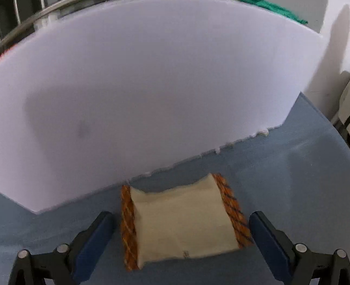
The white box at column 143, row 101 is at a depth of 80mm.
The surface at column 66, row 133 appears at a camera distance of 72mm.
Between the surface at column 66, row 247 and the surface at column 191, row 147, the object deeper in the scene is the surface at column 191, row 147.
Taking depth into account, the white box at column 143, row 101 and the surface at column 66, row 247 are 85mm apart.
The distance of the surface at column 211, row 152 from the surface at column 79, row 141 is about 105mm.
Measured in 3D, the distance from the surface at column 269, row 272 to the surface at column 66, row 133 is 159mm.
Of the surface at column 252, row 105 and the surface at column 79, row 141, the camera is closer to the surface at column 79, row 141.
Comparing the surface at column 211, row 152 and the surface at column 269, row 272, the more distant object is the surface at column 211, row 152.
